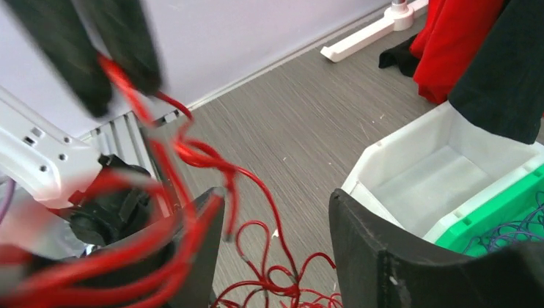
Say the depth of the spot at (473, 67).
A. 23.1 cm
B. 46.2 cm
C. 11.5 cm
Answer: A. 23.1 cm
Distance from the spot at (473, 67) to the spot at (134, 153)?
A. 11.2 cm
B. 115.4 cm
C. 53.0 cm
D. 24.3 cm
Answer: C. 53.0 cm
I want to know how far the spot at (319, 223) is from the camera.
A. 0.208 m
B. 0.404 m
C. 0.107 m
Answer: B. 0.404 m
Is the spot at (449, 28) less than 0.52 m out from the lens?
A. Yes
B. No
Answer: A. Yes
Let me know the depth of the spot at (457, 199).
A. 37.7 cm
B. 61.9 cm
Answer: A. 37.7 cm
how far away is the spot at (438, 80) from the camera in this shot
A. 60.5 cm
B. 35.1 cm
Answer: B. 35.1 cm
